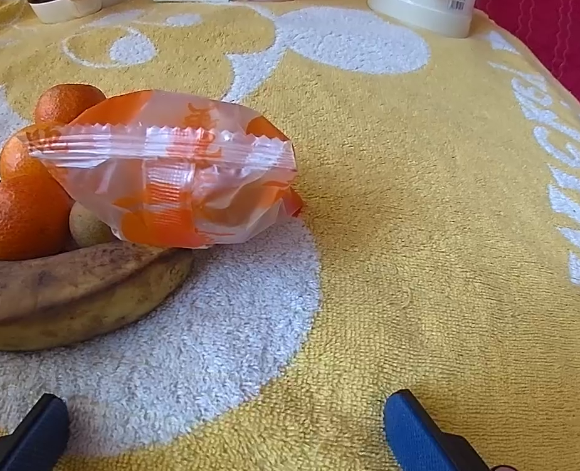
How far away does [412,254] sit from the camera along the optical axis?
0.149 m

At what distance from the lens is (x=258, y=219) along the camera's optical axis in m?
0.107

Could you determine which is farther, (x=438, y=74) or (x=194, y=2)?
(x=194, y=2)

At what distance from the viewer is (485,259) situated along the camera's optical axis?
6.00 inches

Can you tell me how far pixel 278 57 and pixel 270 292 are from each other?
0.644ft

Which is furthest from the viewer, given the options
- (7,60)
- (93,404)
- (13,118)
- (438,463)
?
(7,60)

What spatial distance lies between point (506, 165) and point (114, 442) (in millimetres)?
235

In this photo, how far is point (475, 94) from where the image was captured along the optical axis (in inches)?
10.23

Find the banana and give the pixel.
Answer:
(54, 300)

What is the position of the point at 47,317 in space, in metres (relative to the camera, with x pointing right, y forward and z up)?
(-0.072, 0.097, -0.023)

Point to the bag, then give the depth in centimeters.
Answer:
(172,174), 9.1 centimeters

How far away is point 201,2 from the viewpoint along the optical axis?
1.191 ft

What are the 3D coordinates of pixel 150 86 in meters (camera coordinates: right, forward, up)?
(-0.085, 0.224, 0.098)

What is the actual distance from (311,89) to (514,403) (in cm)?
19.9

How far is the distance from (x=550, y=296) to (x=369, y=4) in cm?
38.9

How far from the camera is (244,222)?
0.345 feet

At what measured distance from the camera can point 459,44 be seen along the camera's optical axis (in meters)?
0.334

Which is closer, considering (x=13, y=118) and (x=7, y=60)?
(x=13, y=118)

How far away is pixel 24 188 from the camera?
115mm
